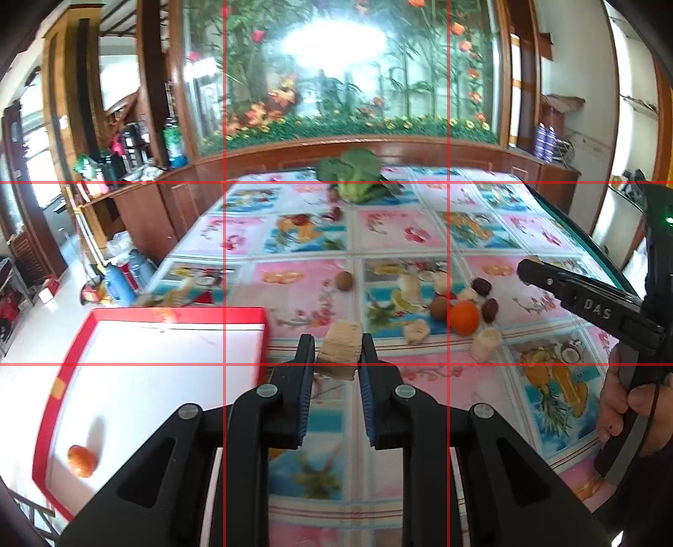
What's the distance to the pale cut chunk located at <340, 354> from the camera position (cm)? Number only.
10.5
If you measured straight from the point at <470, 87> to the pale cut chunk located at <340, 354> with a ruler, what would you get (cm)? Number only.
158.3
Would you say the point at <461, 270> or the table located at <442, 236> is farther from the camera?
table located at <442, 236>
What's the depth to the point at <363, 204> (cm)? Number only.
46.7
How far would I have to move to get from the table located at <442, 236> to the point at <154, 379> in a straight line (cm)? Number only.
41.2
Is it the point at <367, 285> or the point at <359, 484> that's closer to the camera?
point at <359, 484>
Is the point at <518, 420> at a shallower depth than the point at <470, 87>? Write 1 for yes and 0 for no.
1
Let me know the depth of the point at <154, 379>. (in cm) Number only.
18.9
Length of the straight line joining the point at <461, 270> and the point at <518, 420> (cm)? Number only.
19.8
